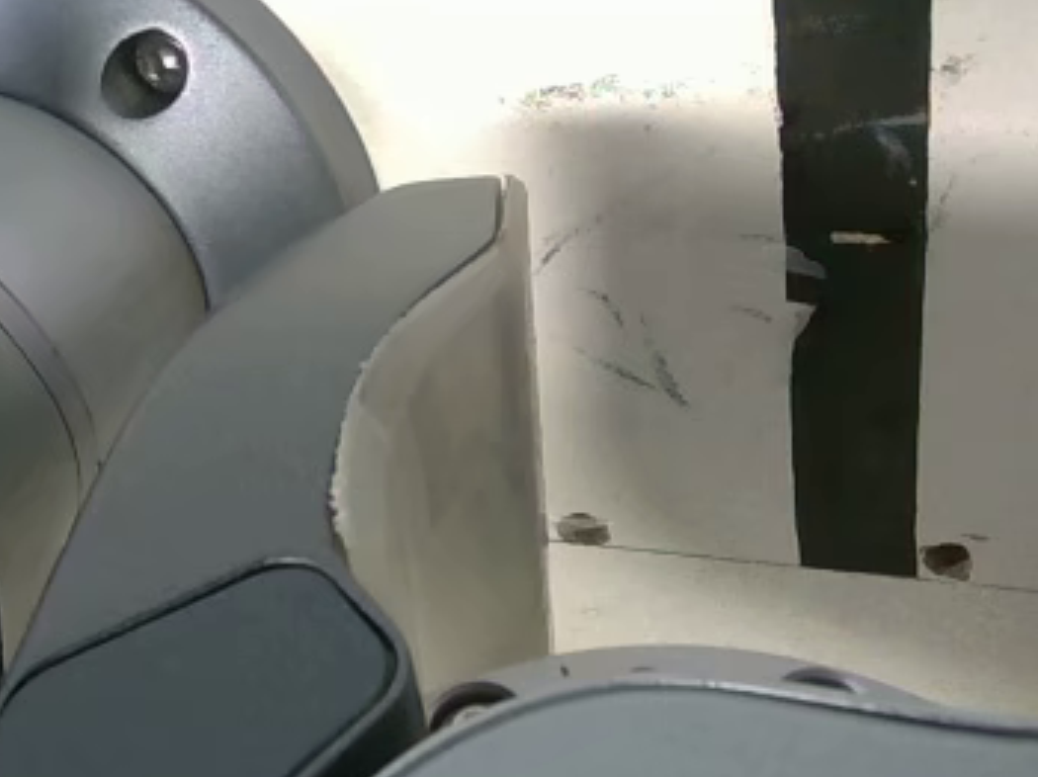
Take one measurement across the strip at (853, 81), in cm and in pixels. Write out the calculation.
True span ≈ 2.0 cm
Edge pixels: (774, 79), (928, 83)
Apparent span = √((928 - 774)² + (83 - 79)²) = 154 px
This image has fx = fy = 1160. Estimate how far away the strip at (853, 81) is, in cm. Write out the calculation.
Distance = focal length · true span / apparent span = 1160 · 2.0 / 154 = 15.1 cm
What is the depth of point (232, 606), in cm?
7.2
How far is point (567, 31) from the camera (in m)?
0.166
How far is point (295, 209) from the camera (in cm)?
18.2
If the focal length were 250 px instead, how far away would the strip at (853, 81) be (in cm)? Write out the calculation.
Distance = focal length · true span / apparent span = 250 · 2.0 / 154 = 3.2 cm
